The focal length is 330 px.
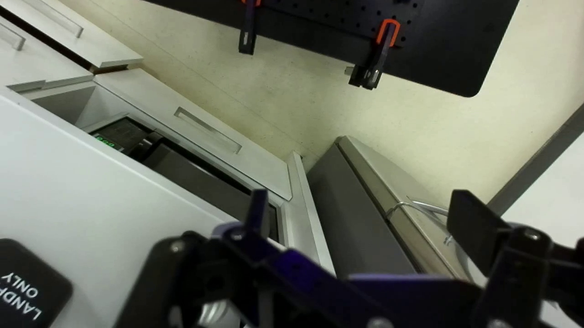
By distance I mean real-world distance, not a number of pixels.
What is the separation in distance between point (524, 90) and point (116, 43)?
1.690 m

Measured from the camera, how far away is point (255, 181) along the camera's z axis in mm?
1144

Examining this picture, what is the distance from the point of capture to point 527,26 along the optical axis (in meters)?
1.406

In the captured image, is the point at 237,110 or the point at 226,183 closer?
the point at 226,183

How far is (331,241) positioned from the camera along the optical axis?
3.494 feet

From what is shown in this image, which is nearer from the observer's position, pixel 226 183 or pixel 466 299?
pixel 466 299

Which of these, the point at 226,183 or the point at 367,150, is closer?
the point at 226,183

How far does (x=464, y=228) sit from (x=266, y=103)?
1384 millimetres

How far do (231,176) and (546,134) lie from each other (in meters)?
1.485

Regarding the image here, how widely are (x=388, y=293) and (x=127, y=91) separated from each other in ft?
3.684

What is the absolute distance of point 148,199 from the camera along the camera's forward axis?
63.3cm

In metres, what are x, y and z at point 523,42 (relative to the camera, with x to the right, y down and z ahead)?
(0.976, -0.523, 1.428)

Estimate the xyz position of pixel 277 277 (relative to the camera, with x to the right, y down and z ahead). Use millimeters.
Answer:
(-4, 29, 87)

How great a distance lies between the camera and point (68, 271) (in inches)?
26.30

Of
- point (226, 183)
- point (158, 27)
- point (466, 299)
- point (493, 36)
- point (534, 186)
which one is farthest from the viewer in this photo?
point (534, 186)

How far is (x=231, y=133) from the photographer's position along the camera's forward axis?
4.583ft

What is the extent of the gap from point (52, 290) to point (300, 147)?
3.629 feet

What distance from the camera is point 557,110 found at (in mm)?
1537

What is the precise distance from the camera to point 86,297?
2.273 feet

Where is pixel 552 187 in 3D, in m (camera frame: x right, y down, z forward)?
(1.100, 0.096, 1.429)

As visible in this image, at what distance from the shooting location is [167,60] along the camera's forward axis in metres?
1.387

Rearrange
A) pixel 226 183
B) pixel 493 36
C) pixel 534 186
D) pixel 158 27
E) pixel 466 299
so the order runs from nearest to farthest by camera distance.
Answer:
pixel 466 299 → pixel 493 36 → pixel 226 183 → pixel 158 27 → pixel 534 186

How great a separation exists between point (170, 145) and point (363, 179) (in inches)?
24.55
